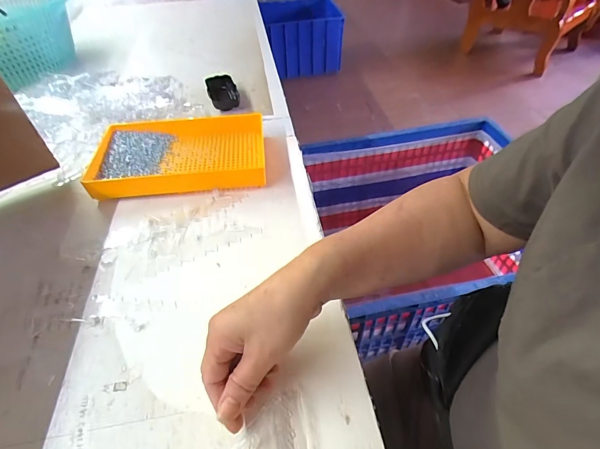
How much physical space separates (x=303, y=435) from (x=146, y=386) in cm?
14.7

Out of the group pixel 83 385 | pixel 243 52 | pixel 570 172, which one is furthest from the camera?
pixel 243 52

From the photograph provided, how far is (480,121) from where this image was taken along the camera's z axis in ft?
3.876

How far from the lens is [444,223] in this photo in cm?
32.1

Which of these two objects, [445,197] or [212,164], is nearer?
[445,197]

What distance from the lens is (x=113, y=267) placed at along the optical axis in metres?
0.413

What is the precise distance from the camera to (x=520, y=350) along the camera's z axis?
0.747 feet

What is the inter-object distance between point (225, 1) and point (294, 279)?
1.094 meters

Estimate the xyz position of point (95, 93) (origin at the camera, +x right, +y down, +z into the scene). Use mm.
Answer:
(-361, -233, 630)

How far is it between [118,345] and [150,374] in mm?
49

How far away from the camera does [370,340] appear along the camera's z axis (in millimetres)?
857

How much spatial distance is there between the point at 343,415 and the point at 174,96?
606mm

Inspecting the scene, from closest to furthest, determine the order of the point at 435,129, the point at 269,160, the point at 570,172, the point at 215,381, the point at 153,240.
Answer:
1. the point at 570,172
2. the point at 215,381
3. the point at 153,240
4. the point at 269,160
5. the point at 435,129

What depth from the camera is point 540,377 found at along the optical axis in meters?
0.213

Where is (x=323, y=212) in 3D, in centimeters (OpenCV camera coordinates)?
(8.9, -4.3, 132.3)

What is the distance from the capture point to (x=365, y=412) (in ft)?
0.998

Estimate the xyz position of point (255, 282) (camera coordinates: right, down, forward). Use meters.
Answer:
(-0.049, 0.065, 0.396)

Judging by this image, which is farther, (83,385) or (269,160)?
(269,160)

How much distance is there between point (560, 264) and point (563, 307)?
0.081ft

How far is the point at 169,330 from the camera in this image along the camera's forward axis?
35.8 centimetres

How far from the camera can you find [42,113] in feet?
1.957

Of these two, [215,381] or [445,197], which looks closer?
[215,381]

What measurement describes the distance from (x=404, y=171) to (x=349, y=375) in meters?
1.045
